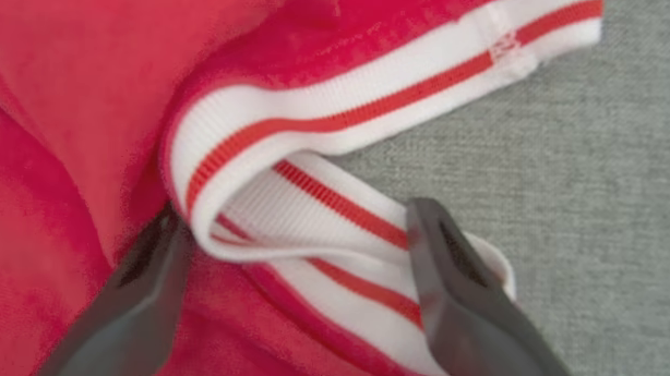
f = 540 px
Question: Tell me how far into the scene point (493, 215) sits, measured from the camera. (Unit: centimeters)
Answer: about 10.9 cm

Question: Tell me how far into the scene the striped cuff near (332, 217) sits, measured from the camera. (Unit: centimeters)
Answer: about 10.1 cm

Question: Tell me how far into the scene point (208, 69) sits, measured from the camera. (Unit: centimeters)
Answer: about 9.3 cm

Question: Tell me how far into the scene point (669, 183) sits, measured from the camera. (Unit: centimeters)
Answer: about 11.3 cm

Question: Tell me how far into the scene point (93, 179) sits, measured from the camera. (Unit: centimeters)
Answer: about 9.0 cm

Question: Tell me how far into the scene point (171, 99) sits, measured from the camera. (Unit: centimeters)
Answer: about 8.8 cm

